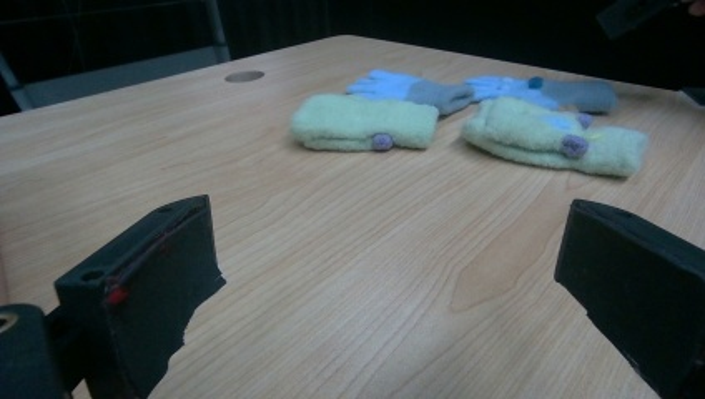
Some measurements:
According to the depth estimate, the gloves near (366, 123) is 27.8 cm from the camera.
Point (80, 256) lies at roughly 19.3 cm from the camera.
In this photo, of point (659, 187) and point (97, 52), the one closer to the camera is point (659, 187).
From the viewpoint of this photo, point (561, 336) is 14.4 cm away.
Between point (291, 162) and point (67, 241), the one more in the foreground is point (67, 241).
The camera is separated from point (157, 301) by 6.9 cm.
